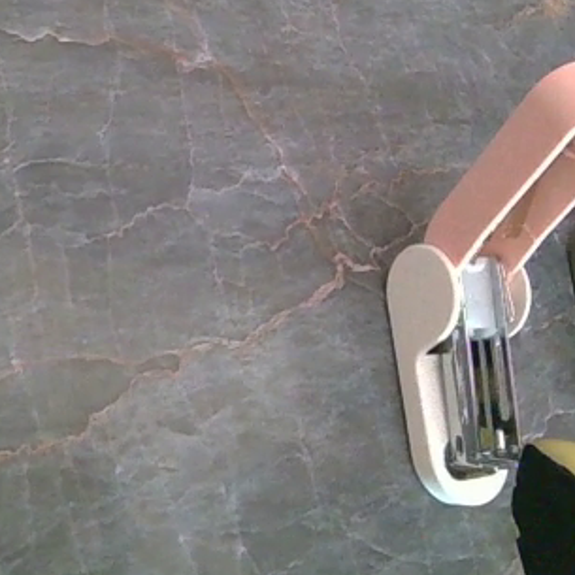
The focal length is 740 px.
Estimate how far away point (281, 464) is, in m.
0.174
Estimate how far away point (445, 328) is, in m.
0.182
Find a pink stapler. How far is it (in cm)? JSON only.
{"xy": [460, 283], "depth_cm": 18.4}
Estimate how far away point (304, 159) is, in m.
0.203
